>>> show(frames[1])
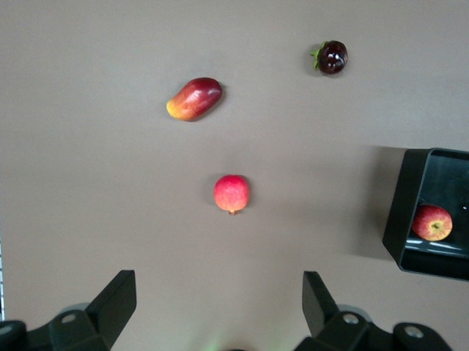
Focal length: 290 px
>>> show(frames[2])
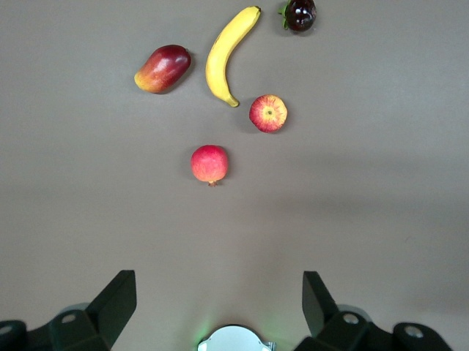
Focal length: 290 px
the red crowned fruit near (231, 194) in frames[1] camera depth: 583 mm
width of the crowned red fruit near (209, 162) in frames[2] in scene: 81 mm
